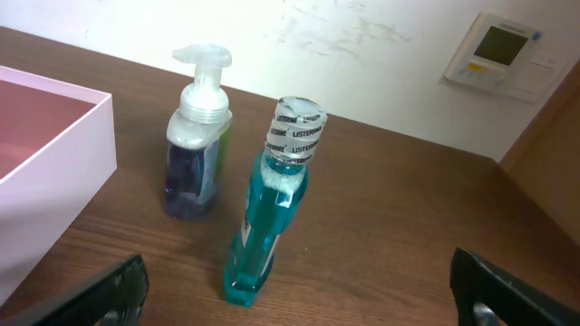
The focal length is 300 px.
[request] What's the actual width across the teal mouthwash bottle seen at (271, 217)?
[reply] 3.5 centimetres.
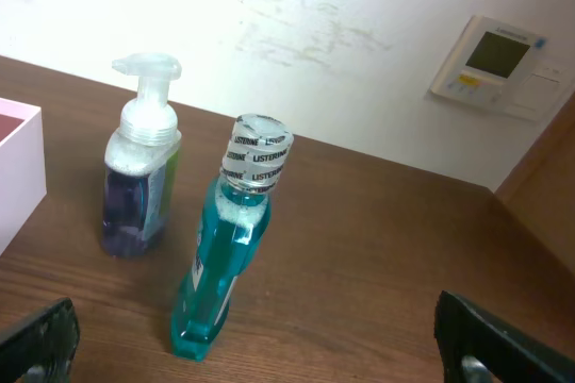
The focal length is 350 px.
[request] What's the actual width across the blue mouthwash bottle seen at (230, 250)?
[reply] 3.6 centimetres.
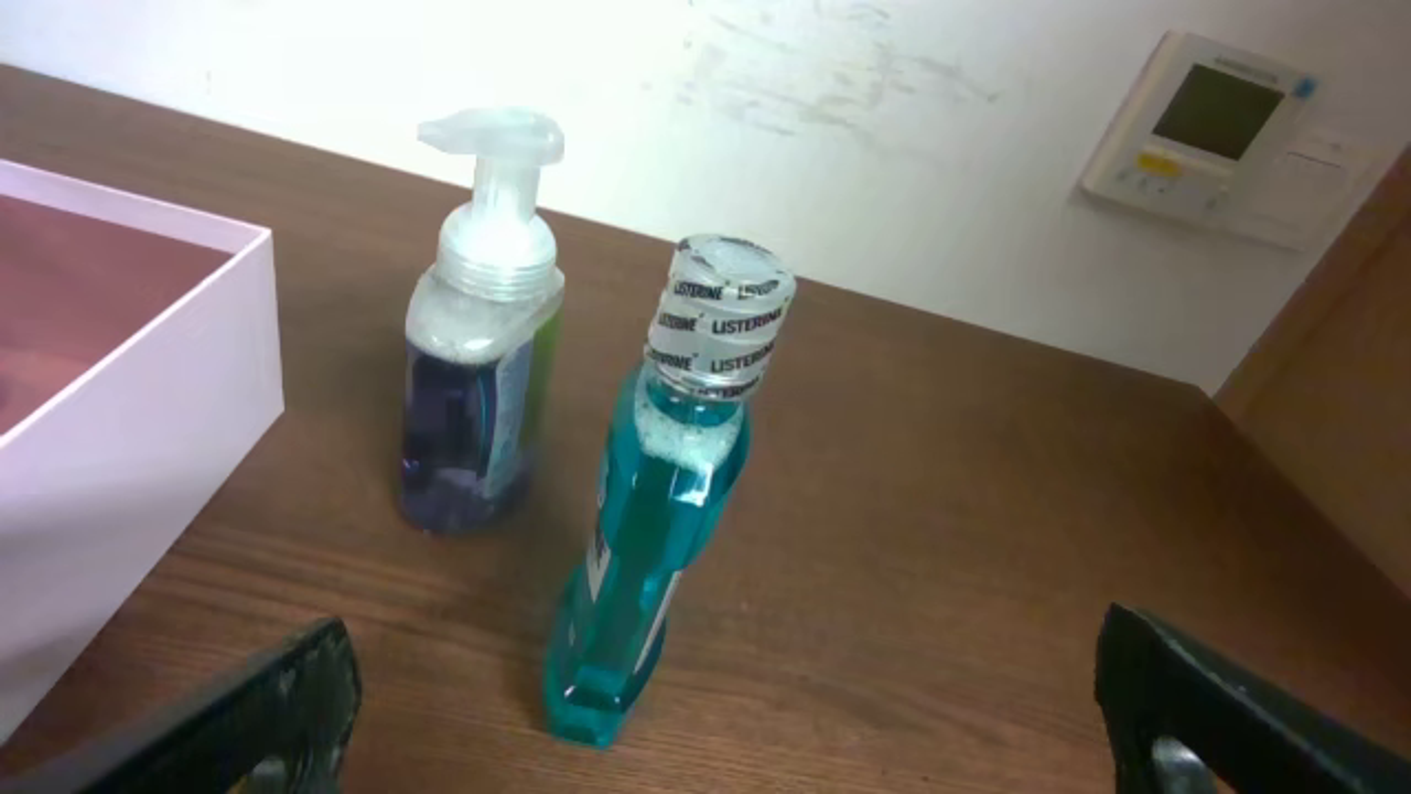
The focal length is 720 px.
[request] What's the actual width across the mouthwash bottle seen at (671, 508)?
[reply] 3.3 centimetres.
